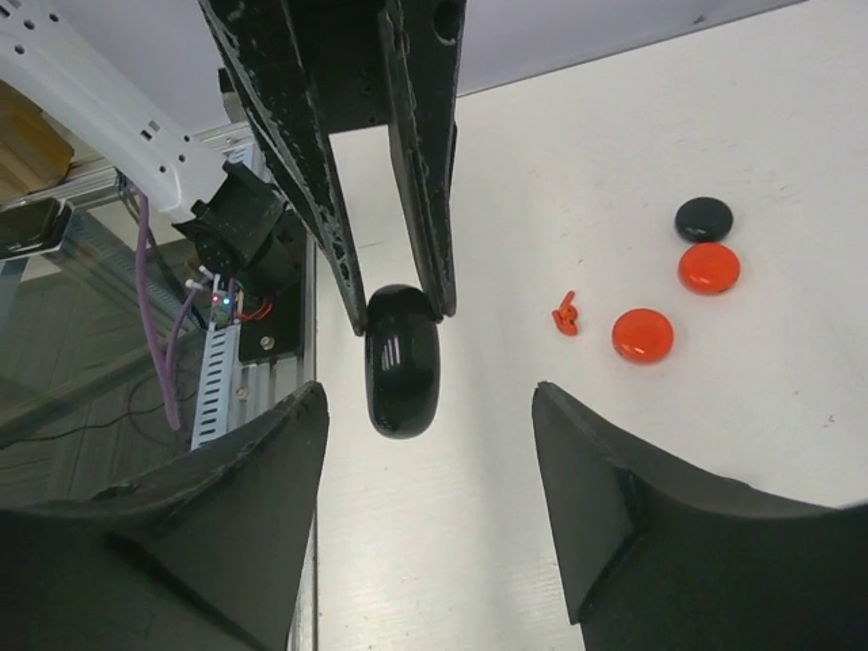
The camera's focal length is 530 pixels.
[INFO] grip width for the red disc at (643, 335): 49mm
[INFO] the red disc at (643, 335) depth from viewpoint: 438mm
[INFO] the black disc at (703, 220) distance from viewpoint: 479mm
